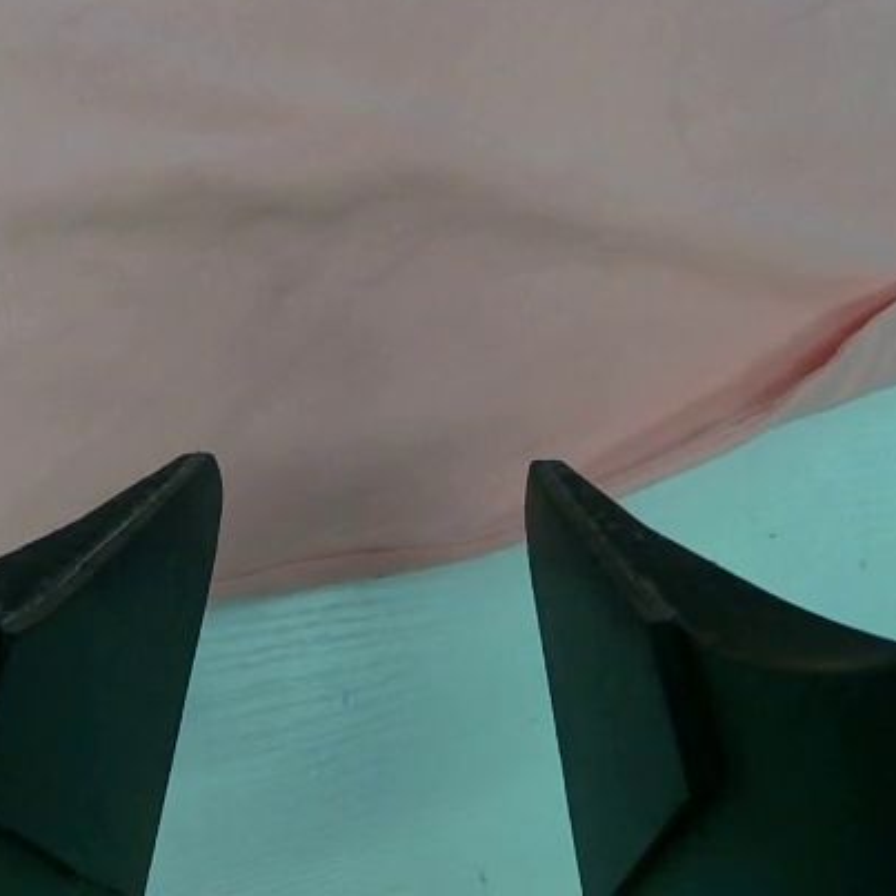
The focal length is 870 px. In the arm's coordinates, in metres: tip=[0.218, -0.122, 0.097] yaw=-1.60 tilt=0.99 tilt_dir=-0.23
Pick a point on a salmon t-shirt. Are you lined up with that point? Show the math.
Salmon t-shirt: at (381, 167)
Spot straight below the gripper: (295, 464)
Gap right in the picture ≈ 0.022 m
Gap up in the picture ≈ 0.080 m
Picture right, in the arm's axes = (cos(yaw), sin(yaw)) = (cos(-1.60), sin(-1.60)) = (-0.029, -1.000)
Picture up, in the arm's axes = (-sin(yaw), cos(yaw)) = (1.000, -0.029)
Move = gap right · picture right + gap up · picture up = 0.022 · (-0.029, -1.000) + 0.080 · (1.000, -0.029) = (0.079, -0.024) m
Target = tip + move = (0.218, -0.122) + (0.079, -0.024) = (0.297, -0.146) m
Length of the move = √(0.079² + (-0.024)²) = 0.083 m
Lined up (within 0.02 m)? 0.083 ≥ 0.02, so no
